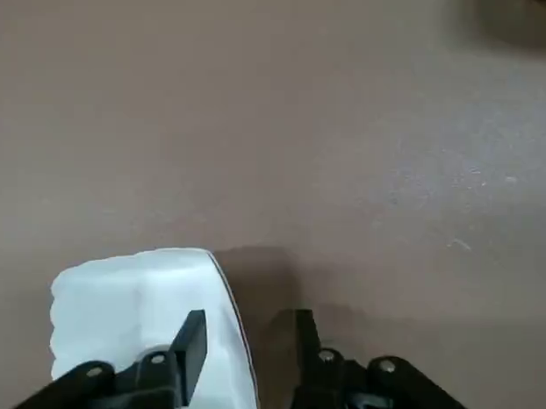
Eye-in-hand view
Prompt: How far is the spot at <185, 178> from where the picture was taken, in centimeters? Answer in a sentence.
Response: The distance between the lens and the spot at <185, 178> is 18.4 centimeters.

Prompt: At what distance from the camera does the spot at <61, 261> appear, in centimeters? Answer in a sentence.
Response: The spot at <61, 261> appears at a camera distance of 19.2 centimeters.

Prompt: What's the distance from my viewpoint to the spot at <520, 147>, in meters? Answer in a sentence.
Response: The spot at <520, 147> sits 0.158 meters from the camera.

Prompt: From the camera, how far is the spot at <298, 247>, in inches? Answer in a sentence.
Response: From the viewpoint of this photo, the spot at <298, 247> is 6.7 inches away.

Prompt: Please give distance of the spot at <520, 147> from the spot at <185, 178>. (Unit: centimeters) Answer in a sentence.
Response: In the real scene, the spot at <520, 147> and the spot at <185, 178> are separated by 16.5 centimeters, point to point.

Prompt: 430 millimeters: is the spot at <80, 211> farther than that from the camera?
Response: no

